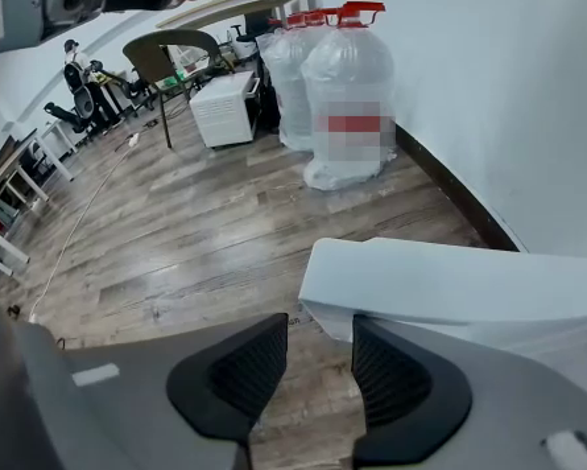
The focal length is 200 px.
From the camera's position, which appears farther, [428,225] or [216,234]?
[216,234]

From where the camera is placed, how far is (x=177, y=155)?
1.055m

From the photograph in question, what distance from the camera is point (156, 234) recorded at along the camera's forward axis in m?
0.722

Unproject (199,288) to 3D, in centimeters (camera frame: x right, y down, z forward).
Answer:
(-27.0, 15.4, 55.3)

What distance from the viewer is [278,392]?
0.374 meters

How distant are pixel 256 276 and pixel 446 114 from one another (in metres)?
0.709

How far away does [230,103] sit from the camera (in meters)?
0.745

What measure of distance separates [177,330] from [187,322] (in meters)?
0.041

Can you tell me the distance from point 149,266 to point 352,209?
2.360ft

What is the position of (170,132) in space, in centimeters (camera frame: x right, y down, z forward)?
(-96.4, -75.8, 132.4)

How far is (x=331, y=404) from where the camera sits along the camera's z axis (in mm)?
338

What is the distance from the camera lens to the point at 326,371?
0.376 metres

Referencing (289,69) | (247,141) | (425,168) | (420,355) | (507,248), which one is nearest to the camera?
(420,355)

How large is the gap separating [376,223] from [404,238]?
0.292 ft

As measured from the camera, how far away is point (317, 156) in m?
0.656

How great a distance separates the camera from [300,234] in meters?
0.577

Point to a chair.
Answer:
(149, 57)

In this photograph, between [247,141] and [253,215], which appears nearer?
[253,215]
